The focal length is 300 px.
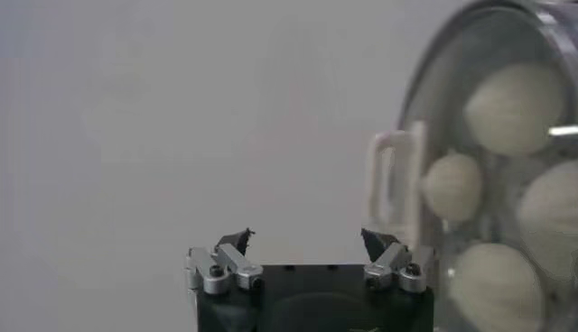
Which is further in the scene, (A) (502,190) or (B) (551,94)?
(A) (502,190)

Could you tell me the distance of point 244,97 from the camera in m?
0.55

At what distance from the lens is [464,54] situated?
0.29 meters

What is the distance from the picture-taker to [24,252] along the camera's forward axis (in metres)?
0.55

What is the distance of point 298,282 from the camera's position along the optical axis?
0.521ft

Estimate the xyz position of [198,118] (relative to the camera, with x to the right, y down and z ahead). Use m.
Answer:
(-0.169, -0.089, 0.545)

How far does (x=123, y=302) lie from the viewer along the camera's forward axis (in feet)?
1.79

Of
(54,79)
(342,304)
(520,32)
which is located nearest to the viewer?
(342,304)

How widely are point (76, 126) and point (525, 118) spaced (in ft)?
2.18

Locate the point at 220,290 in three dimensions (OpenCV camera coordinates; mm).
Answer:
(-35, 62, 147)

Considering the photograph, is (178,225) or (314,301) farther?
(178,225)

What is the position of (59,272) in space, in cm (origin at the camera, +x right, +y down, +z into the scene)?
(-43.2, 19.7, 54.8)

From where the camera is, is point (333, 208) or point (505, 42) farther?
point (333, 208)

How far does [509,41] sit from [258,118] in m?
0.39

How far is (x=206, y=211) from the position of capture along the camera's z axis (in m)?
0.55

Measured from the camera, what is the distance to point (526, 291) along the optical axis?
0.22m

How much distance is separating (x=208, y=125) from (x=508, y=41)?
449 mm

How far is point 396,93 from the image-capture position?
550 mm

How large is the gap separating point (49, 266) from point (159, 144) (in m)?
0.31

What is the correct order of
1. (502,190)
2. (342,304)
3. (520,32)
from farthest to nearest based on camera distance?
(502,190) > (520,32) > (342,304)

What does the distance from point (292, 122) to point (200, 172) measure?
0.634ft

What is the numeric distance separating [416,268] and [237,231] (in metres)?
0.43

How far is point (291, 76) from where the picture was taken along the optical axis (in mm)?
547
